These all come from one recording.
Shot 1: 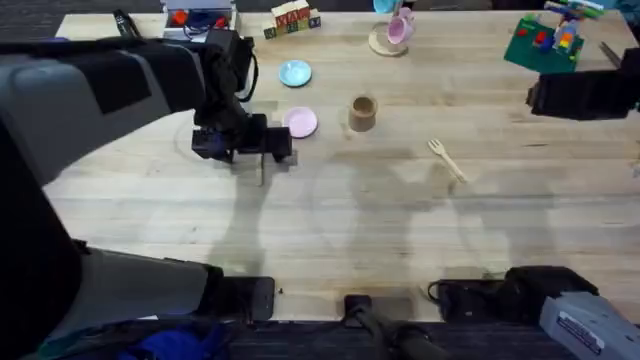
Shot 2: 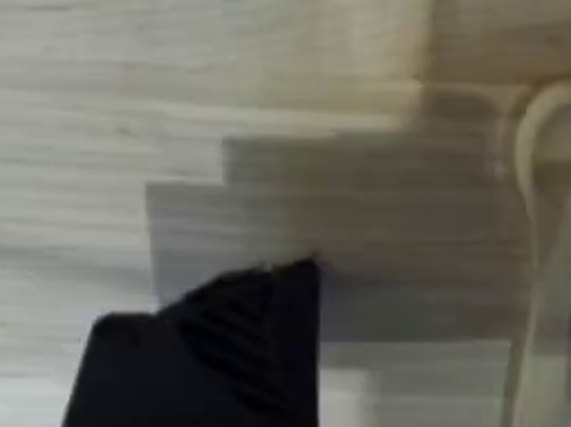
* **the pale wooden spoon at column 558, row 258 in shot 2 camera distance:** 0.199 m
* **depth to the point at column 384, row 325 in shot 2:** 0.214 m
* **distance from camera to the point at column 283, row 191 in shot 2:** 0.195 m
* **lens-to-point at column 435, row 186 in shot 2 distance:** 0.193 m
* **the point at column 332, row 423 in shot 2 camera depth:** 0.231 m
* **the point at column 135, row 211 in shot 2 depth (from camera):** 0.200 m
